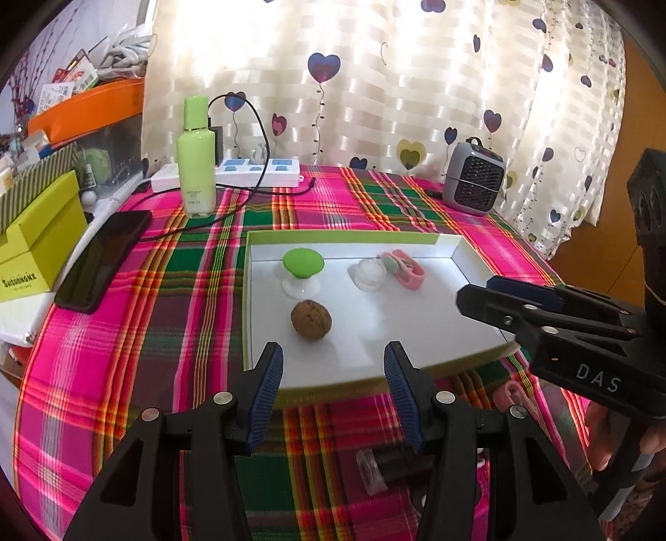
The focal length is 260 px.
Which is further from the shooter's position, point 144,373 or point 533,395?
point 533,395

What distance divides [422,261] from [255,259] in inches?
7.16

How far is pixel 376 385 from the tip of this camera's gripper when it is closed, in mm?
41

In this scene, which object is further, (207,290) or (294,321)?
(207,290)

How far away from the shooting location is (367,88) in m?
0.397

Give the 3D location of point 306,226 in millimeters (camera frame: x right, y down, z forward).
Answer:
(-31, -67, 297)

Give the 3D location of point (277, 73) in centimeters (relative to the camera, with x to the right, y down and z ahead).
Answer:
(-10.6, -40.3, 36.1)

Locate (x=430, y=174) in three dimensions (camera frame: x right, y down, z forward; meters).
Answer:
(0.239, -0.266, 0.554)

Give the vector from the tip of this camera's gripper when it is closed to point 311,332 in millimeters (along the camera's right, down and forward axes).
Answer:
(-15, -1, 42)

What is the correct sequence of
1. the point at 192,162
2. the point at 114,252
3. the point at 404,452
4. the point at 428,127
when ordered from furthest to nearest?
the point at 428,127 > the point at 192,162 > the point at 114,252 > the point at 404,452

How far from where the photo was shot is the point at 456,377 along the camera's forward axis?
178 millimetres

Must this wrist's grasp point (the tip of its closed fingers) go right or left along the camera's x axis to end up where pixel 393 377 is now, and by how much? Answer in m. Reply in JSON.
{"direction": "right", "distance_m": 0.025}

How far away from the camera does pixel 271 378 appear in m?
0.095

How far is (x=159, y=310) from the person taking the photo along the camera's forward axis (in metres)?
0.181

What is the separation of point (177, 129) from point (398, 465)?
0.610 m

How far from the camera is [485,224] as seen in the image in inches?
16.51

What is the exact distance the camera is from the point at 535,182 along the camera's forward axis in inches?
25.54

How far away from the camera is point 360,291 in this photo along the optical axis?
232 mm

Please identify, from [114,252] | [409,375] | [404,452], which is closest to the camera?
[409,375]

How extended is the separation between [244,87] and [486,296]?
53.6 cm

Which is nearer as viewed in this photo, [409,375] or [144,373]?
[409,375]

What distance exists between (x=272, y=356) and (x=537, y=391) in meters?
0.242

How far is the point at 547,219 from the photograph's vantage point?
0.673 m

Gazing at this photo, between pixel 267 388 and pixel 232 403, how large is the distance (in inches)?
0.71

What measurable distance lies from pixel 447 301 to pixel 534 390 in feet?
0.433

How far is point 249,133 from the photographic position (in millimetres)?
453

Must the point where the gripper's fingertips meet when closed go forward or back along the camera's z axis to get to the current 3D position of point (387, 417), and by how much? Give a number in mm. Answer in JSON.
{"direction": "forward", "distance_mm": 20}
